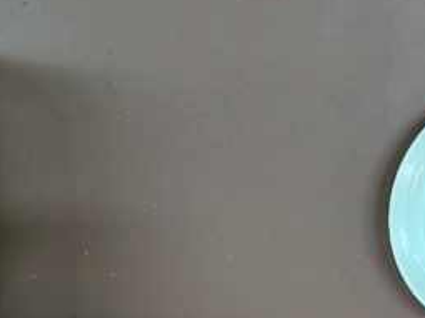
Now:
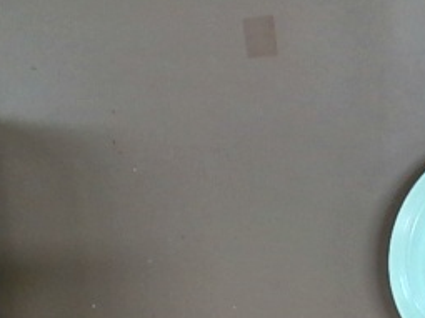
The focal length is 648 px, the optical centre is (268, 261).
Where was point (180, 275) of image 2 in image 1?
[175, 224]
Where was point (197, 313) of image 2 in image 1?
[192, 263]
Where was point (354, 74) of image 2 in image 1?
[359, 17]
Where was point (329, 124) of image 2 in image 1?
[331, 69]
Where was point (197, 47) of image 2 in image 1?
out of view
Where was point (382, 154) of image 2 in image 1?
[386, 102]
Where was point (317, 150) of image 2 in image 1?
[319, 97]
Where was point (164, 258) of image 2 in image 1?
[158, 206]
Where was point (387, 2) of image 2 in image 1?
out of view
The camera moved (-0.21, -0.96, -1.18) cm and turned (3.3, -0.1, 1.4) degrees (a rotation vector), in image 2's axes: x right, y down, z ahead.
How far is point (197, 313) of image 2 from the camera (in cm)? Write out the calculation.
Same point in image 1: (192, 263)
Lens distortion: small
Without the rotation = (192, 263) rotated by (-3.3, 0.1, -1.4) degrees = (194, 302)
Shift in y = 302 - 313 = -11 px
Pixels from centre = 302 - 261 = 41 px
Depth = (focal length · move down - pixels from centre · move ahead) / shift = (648 · (-0.96) - 41 · (-1.18)) / (-11) = (-622.08 - (-48.38)) / (-11) = -573.7 / (-11) = 52.2 cm
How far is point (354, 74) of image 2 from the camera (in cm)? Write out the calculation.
Same point in image 1: (359, 17)
Lens distortion: small
Without the rotation = (359, 17) rotated by (-3.3, 0.1, -1.4) degrees = (353, 57)
Shift in y = 57 - 74 = -17 px
Pixels from centre = 57 - 261 = -204 px
Depth = (focal length · move down - pixels from centre · move ahead) / shift = (648 · (-0.96) - (-204) · (-1.18)) / (-17) = (-622.08 - 240.72) / (-17) = -862.8 / (-17) = 50.8 cm
